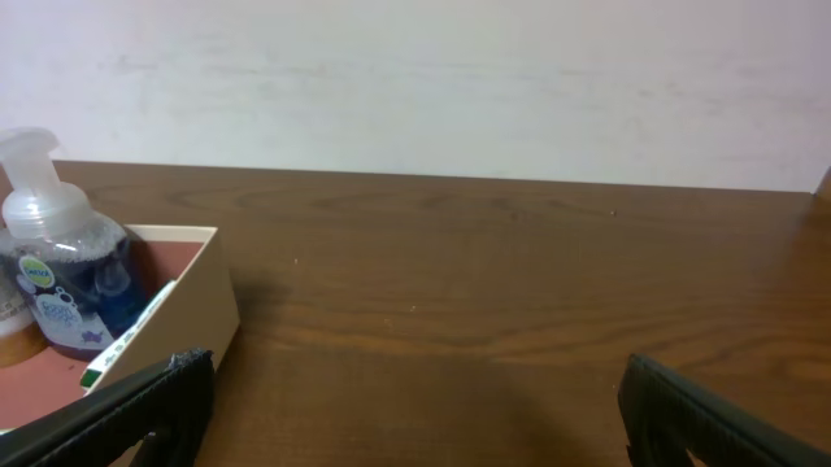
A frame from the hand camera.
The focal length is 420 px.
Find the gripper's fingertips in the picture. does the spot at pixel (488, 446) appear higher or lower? Lower.
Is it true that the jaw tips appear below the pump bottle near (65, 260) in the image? Yes.
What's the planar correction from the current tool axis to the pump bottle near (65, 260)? Left by 21.0 centimeters; down by 4.9 centimeters.
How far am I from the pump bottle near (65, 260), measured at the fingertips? 26.2 centimeters.
